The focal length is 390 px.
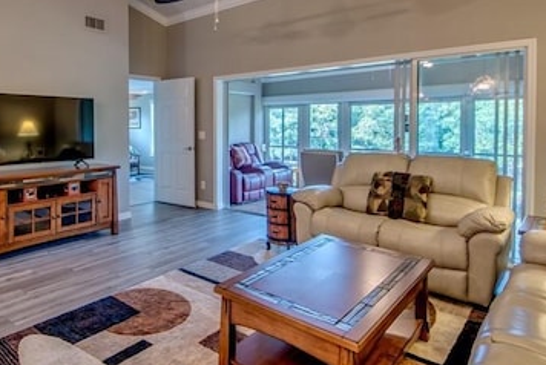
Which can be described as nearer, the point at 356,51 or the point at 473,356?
the point at 473,356

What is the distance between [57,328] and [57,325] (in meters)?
0.04

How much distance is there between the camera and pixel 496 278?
3.32 meters

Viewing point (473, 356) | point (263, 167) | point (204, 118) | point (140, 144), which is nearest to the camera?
point (473, 356)

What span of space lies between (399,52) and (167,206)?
4071mm

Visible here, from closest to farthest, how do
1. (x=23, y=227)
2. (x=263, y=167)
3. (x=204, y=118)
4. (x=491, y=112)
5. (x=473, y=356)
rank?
1. (x=473, y=356)
2. (x=23, y=227)
3. (x=491, y=112)
4. (x=204, y=118)
5. (x=263, y=167)

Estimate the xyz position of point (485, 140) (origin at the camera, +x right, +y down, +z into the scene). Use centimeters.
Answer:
(210, -49, 454)

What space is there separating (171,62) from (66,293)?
439cm

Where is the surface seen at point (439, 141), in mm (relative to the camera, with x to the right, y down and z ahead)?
(1746, -494, 4738)

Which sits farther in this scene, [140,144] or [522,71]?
[140,144]

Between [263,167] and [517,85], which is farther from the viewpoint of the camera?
[263,167]

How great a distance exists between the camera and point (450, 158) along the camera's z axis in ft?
13.0

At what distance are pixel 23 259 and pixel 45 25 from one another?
267 centimetres

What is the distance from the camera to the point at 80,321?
104 inches

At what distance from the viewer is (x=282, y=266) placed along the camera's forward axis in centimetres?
250

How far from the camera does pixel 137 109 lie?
1000cm

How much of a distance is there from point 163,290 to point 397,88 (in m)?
3.38

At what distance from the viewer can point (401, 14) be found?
14.4 ft

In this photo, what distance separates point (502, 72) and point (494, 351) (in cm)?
328

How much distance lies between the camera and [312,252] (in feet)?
9.19

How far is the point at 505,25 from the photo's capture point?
3.99m

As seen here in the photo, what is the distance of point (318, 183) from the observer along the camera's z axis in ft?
17.3

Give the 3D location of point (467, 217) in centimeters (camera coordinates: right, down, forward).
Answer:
(139, 22, 336)
